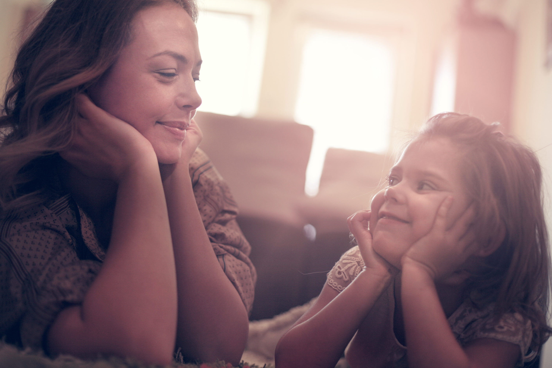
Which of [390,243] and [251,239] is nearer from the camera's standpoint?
[390,243]

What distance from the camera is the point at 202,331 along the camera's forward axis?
53 cm

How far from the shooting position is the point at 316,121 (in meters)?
3.23

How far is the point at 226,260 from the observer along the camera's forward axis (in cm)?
64

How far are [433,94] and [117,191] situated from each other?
3045mm

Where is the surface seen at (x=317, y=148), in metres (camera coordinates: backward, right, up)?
(-2.17, 0.24, 0.21)

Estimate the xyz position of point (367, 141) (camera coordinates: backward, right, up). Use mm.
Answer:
(-3045, 756, 353)

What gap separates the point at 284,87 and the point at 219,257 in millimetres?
2882

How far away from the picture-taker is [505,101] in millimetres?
1944

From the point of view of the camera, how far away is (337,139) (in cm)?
297

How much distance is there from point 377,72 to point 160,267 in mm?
3362

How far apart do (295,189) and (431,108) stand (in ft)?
7.07

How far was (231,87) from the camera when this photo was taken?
289 cm

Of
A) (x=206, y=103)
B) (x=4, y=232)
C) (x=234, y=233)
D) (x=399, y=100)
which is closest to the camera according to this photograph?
(x=4, y=232)

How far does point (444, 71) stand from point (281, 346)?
268 centimetres

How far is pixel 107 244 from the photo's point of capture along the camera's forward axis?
59 cm

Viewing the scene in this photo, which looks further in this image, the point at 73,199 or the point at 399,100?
the point at 399,100

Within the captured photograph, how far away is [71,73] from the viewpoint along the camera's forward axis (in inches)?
21.6

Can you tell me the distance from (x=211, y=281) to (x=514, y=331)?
43 centimetres

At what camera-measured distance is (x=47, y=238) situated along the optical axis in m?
0.51

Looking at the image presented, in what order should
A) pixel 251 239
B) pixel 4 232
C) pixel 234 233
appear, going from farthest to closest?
1. pixel 251 239
2. pixel 234 233
3. pixel 4 232

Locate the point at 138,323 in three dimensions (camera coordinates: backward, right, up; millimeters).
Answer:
(-401, -150, -153)

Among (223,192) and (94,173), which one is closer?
(94,173)
